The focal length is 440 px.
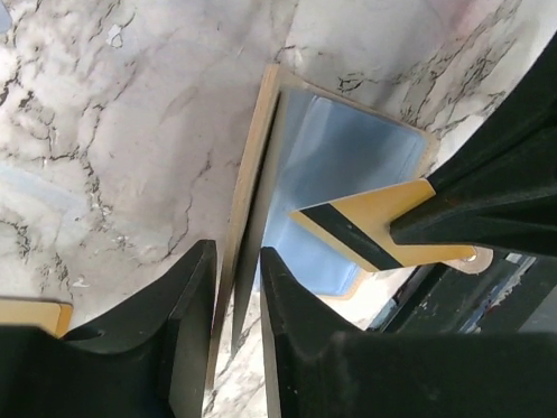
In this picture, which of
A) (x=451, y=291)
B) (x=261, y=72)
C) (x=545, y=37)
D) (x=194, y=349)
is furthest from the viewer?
(x=451, y=291)

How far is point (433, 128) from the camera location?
23.4cm

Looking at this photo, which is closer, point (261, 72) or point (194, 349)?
point (194, 349)

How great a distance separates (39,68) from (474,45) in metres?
0.199

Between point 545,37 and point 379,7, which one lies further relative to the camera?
point 545,37

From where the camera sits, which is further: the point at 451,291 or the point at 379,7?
the point at 451,291

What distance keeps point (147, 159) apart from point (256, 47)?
6.2 cm

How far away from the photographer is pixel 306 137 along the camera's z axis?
0.195 meters

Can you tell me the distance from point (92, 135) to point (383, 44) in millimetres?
132

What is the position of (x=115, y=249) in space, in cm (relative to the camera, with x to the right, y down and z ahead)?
(-6.9, 1.7, 18.3)

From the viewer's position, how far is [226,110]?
179 millimetres

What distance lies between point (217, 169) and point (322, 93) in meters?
0.057

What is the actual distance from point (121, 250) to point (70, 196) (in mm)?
33

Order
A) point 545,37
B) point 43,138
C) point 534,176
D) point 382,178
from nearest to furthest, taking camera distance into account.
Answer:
point 534,176 < point 43,138 < point 382,178 < point 545,37

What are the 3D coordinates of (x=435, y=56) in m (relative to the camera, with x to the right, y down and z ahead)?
(0.076, -0.074, 0.215)

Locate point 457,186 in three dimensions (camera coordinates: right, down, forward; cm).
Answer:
(5.8, -0.7, 14.6)

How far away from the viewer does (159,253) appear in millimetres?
194

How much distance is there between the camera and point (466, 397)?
31 mm

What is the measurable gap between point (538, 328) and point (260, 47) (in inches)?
13.81

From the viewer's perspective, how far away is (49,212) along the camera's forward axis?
16.4 centimetres

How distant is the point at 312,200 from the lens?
210 millimetres

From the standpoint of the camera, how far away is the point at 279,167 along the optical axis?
0.644ft

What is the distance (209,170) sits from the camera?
0.187 metres
